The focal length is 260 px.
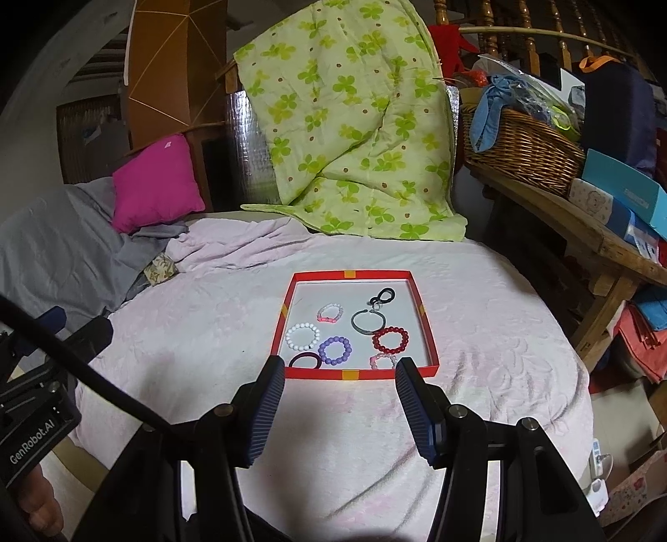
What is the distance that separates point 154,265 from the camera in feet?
2.180

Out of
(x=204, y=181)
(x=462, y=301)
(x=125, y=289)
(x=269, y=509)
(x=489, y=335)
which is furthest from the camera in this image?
(x=204, y=181)

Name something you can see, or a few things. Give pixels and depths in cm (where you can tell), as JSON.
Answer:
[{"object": "black clasp", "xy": [383, 296], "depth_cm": 54.0}, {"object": "grey bangle", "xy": [367, 322]}, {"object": "green clover quilt", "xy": [350, 124], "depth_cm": 82.5}, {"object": "wicker basket", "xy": [520, 154], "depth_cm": 52.1}, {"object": "red-rimmed tray", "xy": [429, 333], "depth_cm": 42.6}, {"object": "magenta pillow", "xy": [156, 183], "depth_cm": 70.2}]

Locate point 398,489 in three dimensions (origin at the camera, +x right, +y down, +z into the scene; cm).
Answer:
(7.7, 24.8, 24.8)

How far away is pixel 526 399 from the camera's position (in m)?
0.319

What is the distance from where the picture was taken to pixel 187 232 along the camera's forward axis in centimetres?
76.2

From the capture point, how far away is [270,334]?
475 mm

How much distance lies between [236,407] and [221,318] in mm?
478

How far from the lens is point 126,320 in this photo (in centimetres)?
51.8

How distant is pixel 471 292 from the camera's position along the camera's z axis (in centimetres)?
55.4

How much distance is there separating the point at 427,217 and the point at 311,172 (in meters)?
0.482

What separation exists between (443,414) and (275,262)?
0.685 m

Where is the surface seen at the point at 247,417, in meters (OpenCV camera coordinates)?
(-0.031, 0.043, 0.078)

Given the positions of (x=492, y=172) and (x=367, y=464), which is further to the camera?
(x=492, y=172)

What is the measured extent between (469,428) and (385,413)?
29.8cm

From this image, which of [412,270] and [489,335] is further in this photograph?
[412,270]

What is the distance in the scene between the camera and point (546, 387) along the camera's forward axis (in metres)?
0.328

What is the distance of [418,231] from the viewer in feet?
2.589
